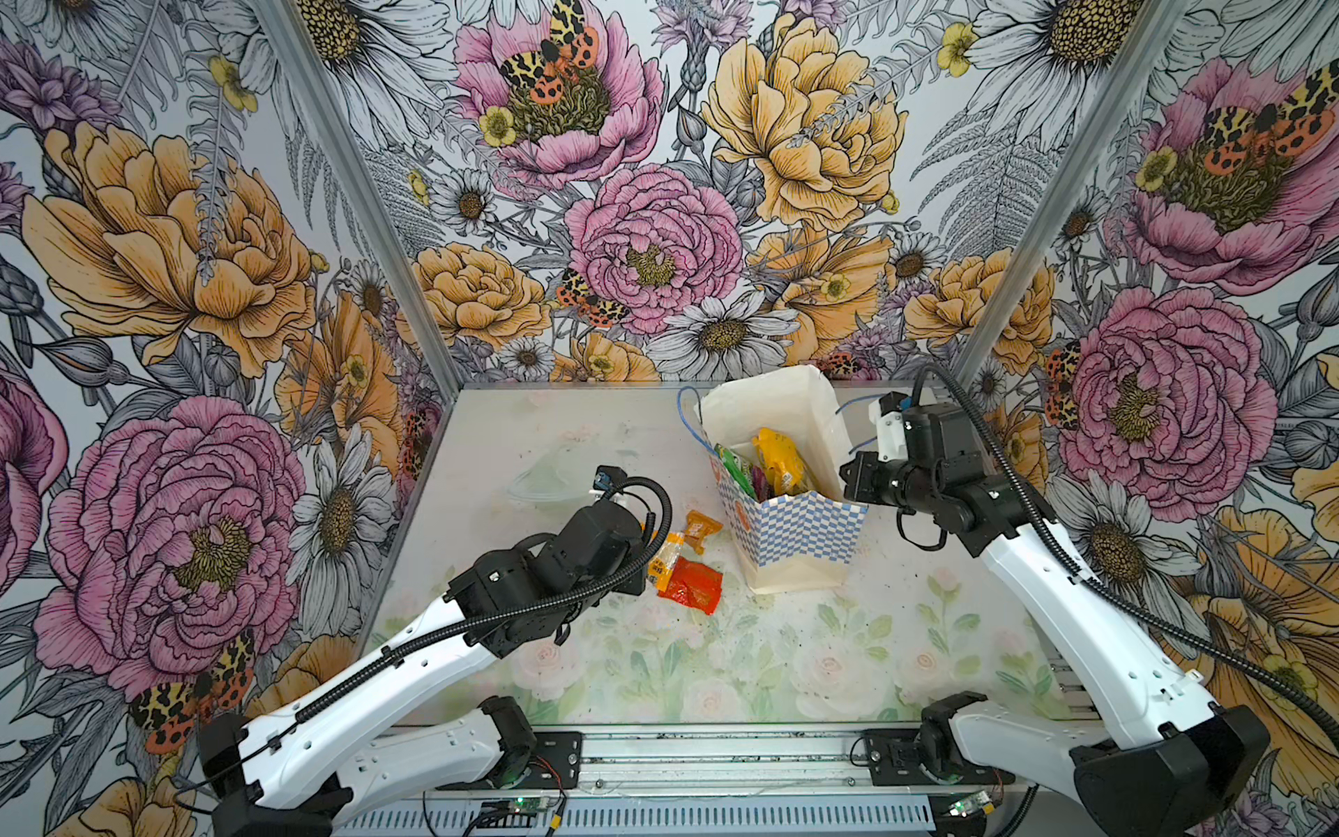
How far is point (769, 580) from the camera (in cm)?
89.1
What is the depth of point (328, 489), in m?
0.832
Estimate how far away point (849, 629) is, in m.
0.879
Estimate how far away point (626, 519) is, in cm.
53.3
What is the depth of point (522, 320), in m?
1.128
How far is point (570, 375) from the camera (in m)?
1.251
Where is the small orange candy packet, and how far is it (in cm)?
(699, 526), 97.5 cm
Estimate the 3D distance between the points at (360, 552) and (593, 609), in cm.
41.7
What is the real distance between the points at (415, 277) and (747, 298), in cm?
66.0
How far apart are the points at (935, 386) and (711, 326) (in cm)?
57.2
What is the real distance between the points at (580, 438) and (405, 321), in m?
0.416
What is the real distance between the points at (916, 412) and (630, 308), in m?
0.682
